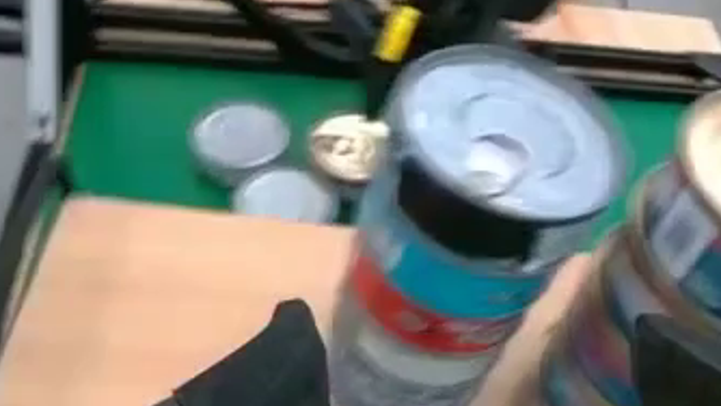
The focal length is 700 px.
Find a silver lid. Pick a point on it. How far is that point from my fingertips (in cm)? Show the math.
Where the fingertips would meet: pixel (498, 337), depth ~ 10.9 cm
Silver lid: pixel (501, 126), depth ~ 24.8 cm
Forward = object depth - fingertip depth = 24.8 - 10.9 = 13.9 cm
Right of the fingertips ~ 1.5 cm
Down from the fingertips ~ -5.1 cm
Straight-line distance = sqrt(forward**2 + right**2 + down**2) = sqrt(13.9**2 + 1.5**2 + (-5.1)**2) = 14.9 cm
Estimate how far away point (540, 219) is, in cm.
22.5
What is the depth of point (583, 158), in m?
0.25
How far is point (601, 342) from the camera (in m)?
0.29
